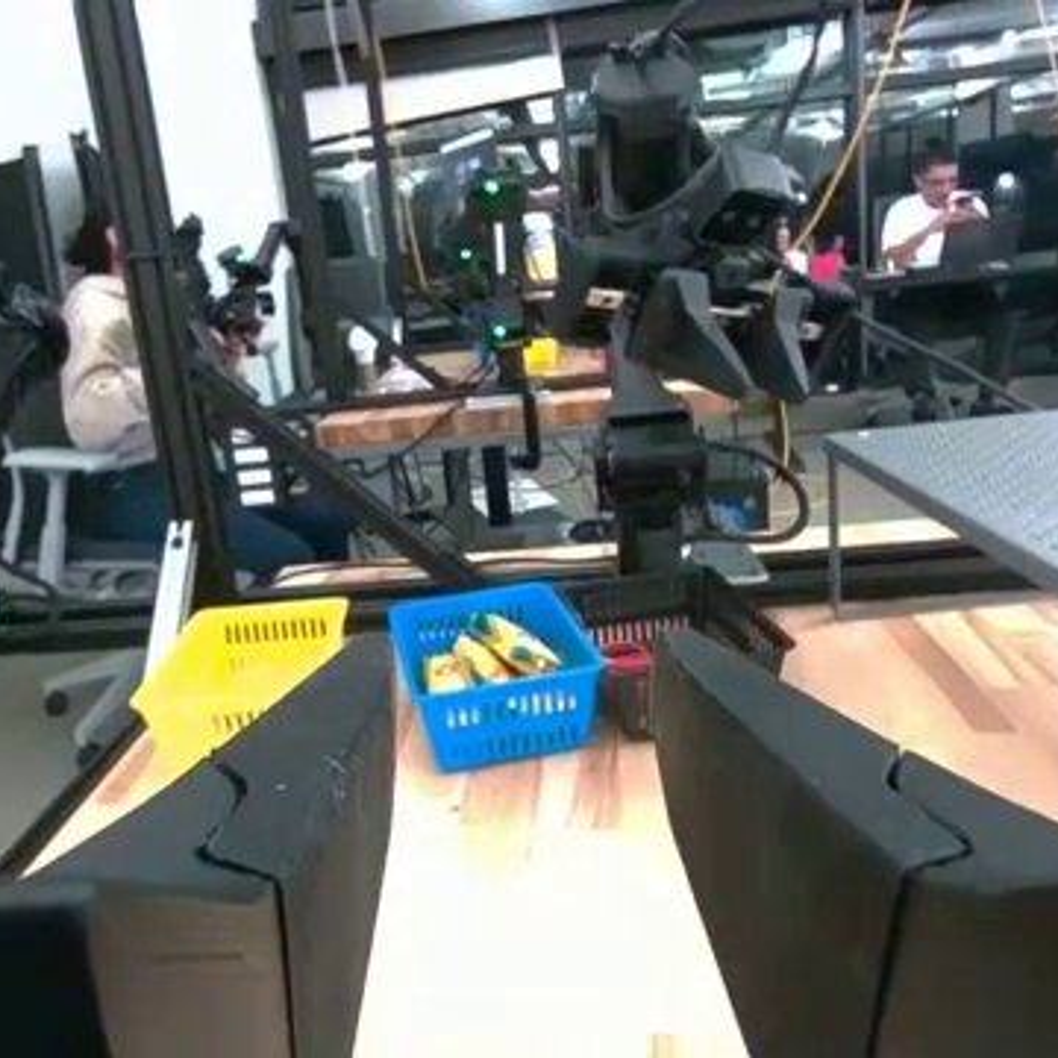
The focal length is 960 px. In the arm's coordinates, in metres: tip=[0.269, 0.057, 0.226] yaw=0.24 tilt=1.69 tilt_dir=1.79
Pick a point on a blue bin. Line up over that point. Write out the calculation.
Blue bin: at (527, 718)
Where the gripper would land: below the picture
Gap right in the picture ~ 0.000 m
Gap up in the picture ~ 0.404 m
Picture right, in the arm's axes = (cos(yaw), sin(yaw)) = (cos(0.24), sin(0.24)) = (0.971, 0.238)
Picture up, in the arm's axes = (-sin(yaw), cos(yaw)) = (-0.238, 0.971)
Move = gap right * picture right + gap up * picture up = 0.000 * (0.971, 0.238) + 0.404 * (-0.238, 0.971) = (-0.096, 0.392) m
Target = tip + move = (0.269, 0.057) + (-0.096, 0.392) = (0.173, 0.449) m
Length of the move = sqrt((-0.096)**2 + 0.392**2) = 0.404 m
Lined up to begin with (within 0.02 m)? 0.404 >= 0.02, so no
